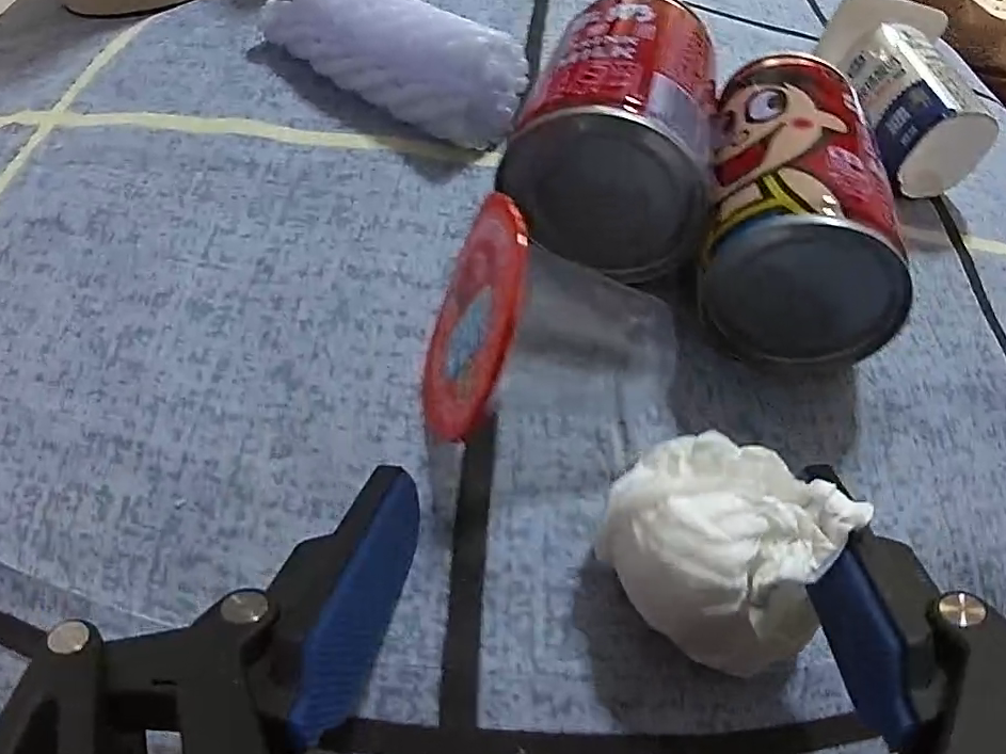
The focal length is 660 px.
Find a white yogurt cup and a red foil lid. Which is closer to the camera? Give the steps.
White yogurt cup: at (914, 94), depth ~ 20.4 cm
Red foil lid: at (477, 323), depth ~ 11.6 cm
Comparison: 11.6 < 20.4
Closer to the camera: red foil lid
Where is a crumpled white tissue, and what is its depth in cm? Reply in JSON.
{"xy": [733, 568], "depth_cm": 9.0}
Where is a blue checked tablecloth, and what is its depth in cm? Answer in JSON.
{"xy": [109, 297], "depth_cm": 12.8}
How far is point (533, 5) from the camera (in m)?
0.267
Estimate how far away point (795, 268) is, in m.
0.138
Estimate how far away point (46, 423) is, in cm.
10.4
